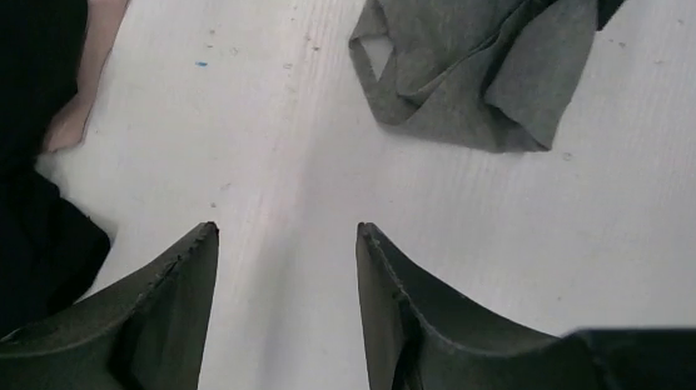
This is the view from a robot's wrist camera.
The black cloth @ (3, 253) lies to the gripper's left.
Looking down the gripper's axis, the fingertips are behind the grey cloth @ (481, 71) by 11.0 cm.
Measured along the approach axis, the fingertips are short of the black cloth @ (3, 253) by 5.3 cm.
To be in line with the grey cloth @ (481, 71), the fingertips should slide 9.1 cm right.
